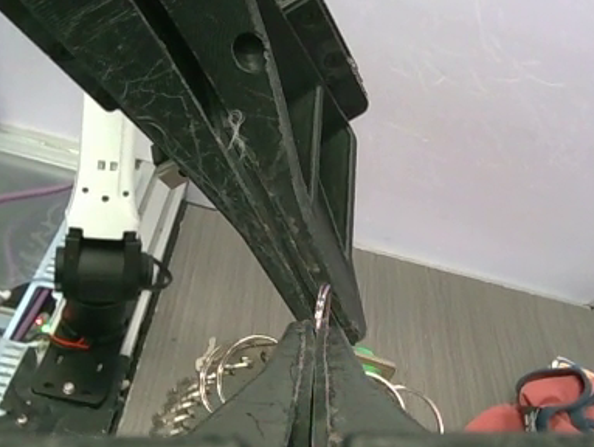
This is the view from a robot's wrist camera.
depth at the surface at x=435, y=44:
767 millimetres
distance camera to the surface at x=470, y=334:
822 millimetres
camera-to-surface at x=484, y=51 distance:
767 millimetres
more distant: the surface at x=123, y=336 or the surface at x=422, y=42:
the surface at x=422, y=42
measured distance the surface at x=422, y=42 to the surface at x=272, y=301:
374 millimetres
